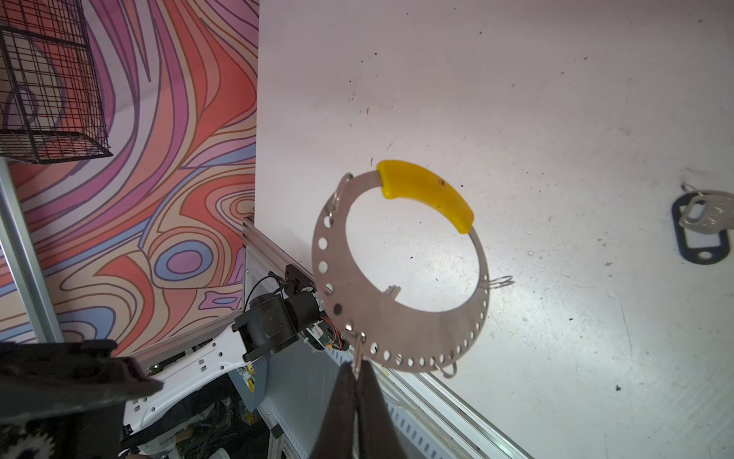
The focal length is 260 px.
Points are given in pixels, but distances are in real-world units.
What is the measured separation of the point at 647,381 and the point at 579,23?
0.924ft

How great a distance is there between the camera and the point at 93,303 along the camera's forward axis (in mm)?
513

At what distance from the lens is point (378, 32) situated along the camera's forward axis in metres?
0.33

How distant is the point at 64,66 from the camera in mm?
371

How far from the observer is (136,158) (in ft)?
1.58

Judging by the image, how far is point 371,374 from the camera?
0.08 m

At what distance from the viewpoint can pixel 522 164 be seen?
0.25m

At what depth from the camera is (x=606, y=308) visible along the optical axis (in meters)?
0.23

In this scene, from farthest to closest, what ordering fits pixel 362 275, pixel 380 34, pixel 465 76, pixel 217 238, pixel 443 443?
pixel 217 238 > pixel 443 443 > pixel 380 34 > pixel 465 76 > pixel 362 275

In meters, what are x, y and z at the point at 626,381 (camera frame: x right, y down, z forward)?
(0.239, 0.125, 0.224)

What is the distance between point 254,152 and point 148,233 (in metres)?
0.28

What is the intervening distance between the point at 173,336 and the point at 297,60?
0.68 m

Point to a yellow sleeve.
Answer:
(424, 192)

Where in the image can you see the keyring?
(358, 302)

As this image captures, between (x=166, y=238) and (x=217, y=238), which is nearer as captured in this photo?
(x=166, y=238)

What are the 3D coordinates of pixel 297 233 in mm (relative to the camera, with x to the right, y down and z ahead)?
(-113, 9, 526)

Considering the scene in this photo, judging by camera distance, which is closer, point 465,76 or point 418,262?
point 465,76

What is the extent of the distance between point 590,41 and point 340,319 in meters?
0.28

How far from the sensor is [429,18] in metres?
0.28
